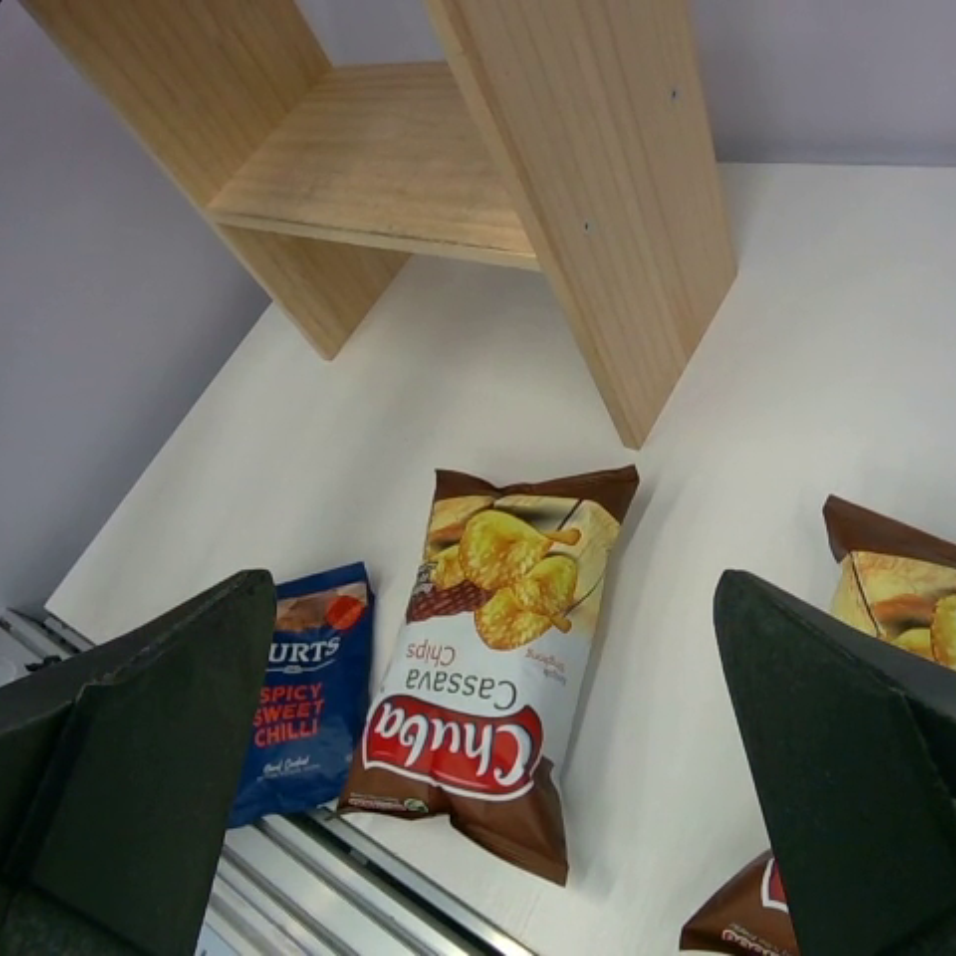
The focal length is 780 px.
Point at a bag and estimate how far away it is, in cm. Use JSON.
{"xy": [467, 735], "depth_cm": 49.1}
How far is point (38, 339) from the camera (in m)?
0.803
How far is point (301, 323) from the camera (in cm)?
81.5
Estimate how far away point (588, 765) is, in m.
0.524
